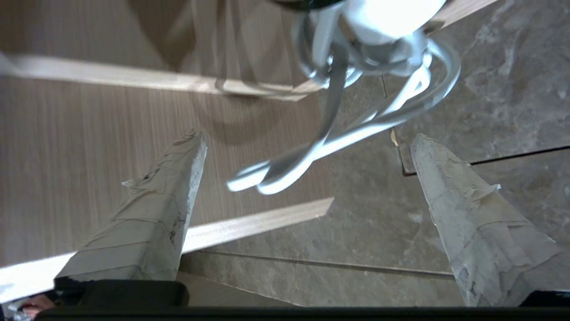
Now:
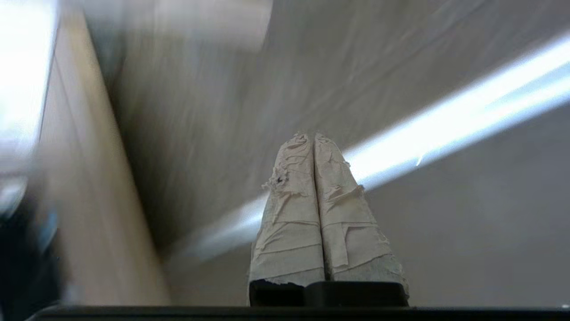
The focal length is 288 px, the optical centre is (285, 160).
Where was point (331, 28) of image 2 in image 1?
[398, 212]
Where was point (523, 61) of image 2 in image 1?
out of view
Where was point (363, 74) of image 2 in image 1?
[422, 279]
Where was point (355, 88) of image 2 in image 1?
[409, 285]
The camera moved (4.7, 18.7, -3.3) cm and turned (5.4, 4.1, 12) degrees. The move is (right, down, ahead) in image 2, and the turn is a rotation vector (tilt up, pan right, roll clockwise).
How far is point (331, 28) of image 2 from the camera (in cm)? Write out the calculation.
Match in image 1: (398, 212)
Lens distortion: small
Corrected for the turn = (398, 212) rotated by (-5.4, -4.1, -12) degrees = (388, 216)
Parallax in y = 216 − 28 = 188 px
Pixels from centre = 216 − 160 = 56 px
Depth = (focal length × move down − pixels from centre × move ahead) ÷ parallax = (288 × 18.7 − 56 × (-3.3)) ÷ 188 = (5385.6 − (-184.8)) ÷ 188 = 5570.4 ÷ 188 = 29.6 cm
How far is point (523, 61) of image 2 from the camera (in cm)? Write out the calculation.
Match in image 1: out of view, so can't triangulate
Depth by eye ≈ 19.7 cm
